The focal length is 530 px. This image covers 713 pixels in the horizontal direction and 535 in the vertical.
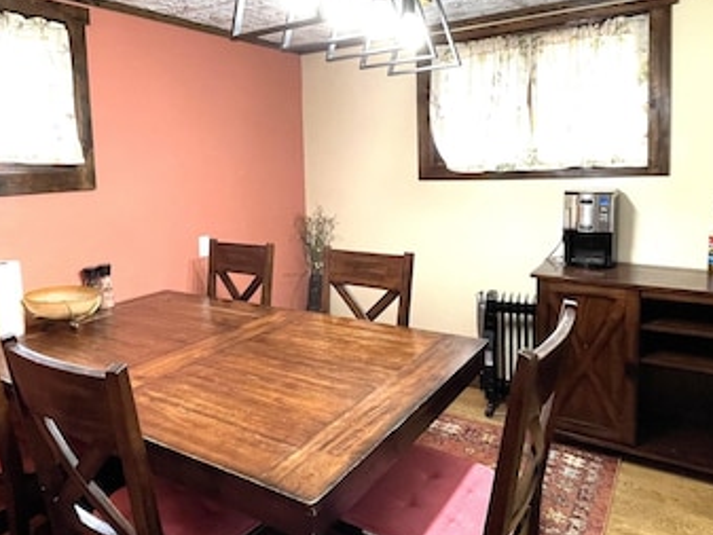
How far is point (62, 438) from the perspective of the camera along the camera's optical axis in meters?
1.35

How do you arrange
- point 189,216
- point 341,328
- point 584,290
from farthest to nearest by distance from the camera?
1. point 189,216
2. point 584,290
3. point 341,328

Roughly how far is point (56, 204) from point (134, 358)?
1048 millimetres

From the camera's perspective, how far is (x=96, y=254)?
2.64 m

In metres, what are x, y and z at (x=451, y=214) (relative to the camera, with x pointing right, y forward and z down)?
(0.61, 3.43, -0.37)

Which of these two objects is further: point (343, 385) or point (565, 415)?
point (565, 415)

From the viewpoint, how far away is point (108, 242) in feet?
8.85

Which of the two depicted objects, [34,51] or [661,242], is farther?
[661,242]

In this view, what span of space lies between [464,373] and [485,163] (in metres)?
1.84

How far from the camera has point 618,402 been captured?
2.64 meters

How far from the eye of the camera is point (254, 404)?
1514 millimetres

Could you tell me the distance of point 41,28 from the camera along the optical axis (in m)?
2.28

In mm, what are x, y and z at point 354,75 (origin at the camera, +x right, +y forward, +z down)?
(-20, 3576, -1365)

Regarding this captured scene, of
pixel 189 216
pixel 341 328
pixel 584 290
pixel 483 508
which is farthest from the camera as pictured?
pixel 189 216

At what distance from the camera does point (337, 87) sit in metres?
3.69

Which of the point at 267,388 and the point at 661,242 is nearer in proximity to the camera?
the point at 267,388

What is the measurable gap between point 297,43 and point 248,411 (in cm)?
271

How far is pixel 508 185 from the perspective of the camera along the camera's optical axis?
10.5ft

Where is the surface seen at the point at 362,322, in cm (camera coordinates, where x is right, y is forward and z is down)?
(2, 222, 20)

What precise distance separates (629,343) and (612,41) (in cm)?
158

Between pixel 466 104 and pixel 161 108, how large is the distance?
180 centimetres

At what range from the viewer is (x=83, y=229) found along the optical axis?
2.57m

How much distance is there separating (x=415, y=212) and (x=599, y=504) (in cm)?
191
